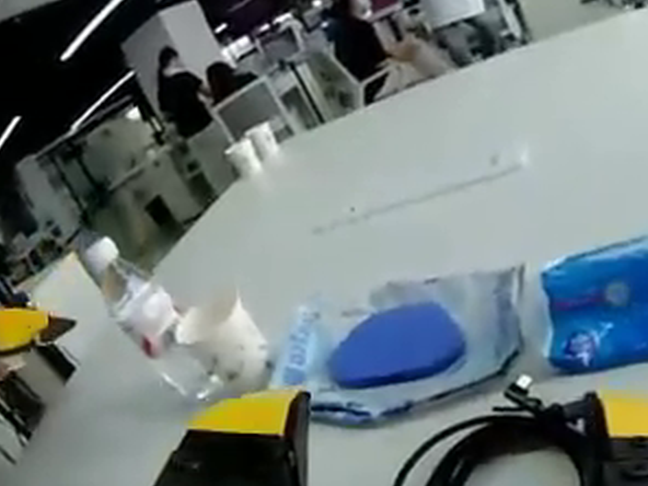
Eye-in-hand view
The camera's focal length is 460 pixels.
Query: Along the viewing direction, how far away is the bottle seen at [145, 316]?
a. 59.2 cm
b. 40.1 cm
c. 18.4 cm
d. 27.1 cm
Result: b
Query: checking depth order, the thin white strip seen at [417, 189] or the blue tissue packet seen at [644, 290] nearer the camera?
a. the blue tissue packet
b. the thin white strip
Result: a
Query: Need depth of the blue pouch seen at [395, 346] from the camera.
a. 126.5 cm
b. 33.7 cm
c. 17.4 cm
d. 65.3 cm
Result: b
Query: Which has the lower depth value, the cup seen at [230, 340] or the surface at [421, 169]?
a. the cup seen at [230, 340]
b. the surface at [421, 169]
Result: a
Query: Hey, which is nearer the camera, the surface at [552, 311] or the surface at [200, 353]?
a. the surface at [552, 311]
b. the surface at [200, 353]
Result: a
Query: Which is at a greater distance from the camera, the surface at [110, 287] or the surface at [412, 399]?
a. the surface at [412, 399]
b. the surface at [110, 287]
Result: b
